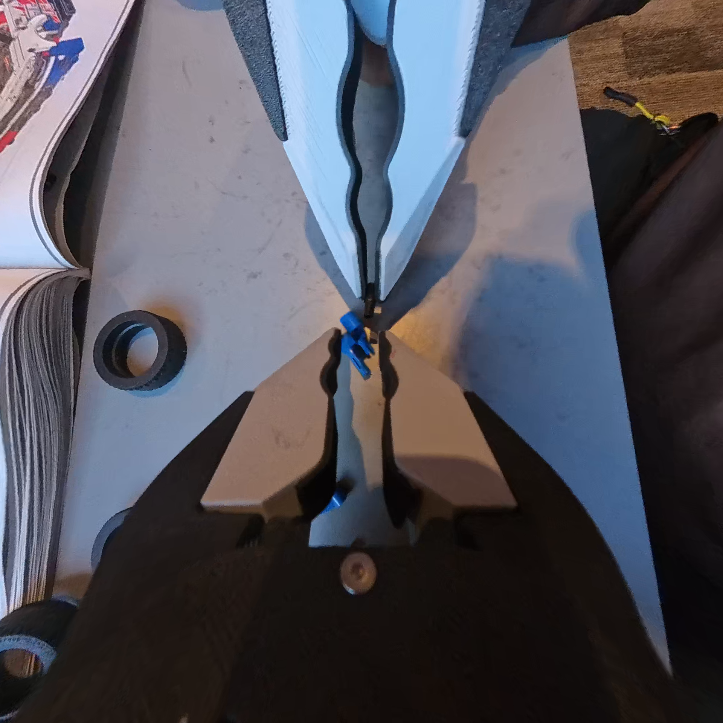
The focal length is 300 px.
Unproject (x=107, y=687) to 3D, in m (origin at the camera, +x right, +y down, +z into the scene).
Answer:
(-0.033, 0.042, 0.039)

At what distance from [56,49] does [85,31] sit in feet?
0.07

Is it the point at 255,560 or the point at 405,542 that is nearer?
the point at 255,560

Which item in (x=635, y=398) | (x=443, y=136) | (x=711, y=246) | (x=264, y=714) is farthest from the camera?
(x=635, y=398)

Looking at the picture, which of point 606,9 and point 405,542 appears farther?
point 606,9

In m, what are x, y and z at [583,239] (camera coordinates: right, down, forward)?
(0.115, -0.063, 0.157)

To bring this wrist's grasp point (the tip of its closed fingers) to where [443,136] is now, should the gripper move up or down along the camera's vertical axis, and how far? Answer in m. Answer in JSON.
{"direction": "up", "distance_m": 0.058}

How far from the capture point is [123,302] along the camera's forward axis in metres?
0.18

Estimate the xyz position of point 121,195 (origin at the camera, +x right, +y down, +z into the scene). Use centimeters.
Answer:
(-14.7, -10.2, 18.6)

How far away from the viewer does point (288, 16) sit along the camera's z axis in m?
0.09

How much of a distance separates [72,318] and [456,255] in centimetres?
22.4

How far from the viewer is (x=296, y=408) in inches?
3.46

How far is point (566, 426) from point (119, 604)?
16.9cm

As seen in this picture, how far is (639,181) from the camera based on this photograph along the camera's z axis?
0.21m

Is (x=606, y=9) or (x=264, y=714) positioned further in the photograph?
(x=606, y=9)

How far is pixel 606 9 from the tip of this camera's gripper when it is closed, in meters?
0.23

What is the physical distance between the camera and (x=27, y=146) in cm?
16.6

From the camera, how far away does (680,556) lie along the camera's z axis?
6.50 inches

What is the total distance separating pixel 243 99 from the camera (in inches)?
7.37

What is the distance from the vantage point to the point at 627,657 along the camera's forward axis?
44mm

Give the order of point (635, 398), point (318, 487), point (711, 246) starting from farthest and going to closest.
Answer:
point (635, 398) → point (711, 246) → point (318, 487)

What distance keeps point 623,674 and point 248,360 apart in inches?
6.44

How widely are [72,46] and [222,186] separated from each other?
0.14 m

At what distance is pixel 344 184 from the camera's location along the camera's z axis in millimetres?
110

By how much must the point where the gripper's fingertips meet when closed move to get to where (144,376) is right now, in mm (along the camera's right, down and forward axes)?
(-110, 23, 2)

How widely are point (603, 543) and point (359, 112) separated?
0.729 feet

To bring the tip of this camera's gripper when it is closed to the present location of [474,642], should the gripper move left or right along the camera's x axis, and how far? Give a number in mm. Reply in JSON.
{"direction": "right", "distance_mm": 16}
